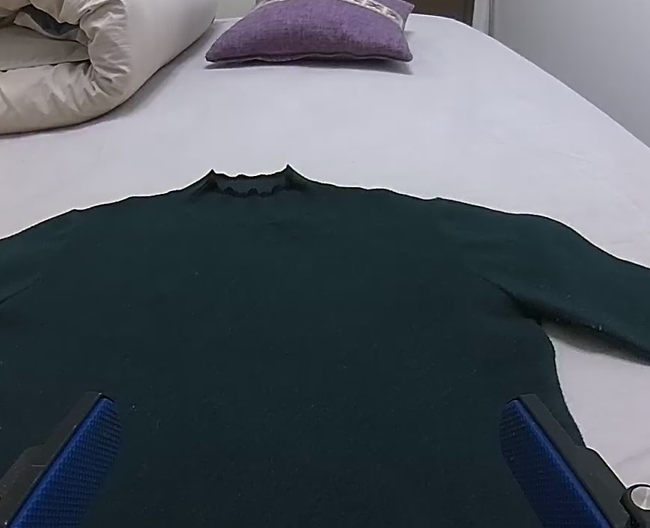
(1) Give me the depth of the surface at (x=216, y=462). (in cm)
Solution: Estimated at 25.7 centimetres.
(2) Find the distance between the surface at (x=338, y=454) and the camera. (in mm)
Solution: It's roughly 263 millimetres from the lens.
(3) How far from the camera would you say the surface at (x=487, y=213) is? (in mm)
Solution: 495 millimetres, roughly.
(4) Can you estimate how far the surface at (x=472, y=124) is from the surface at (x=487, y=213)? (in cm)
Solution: Best guess: 35.7 centimetres.
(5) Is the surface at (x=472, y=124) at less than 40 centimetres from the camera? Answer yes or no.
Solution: no
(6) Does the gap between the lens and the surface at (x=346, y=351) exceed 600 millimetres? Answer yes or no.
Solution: no
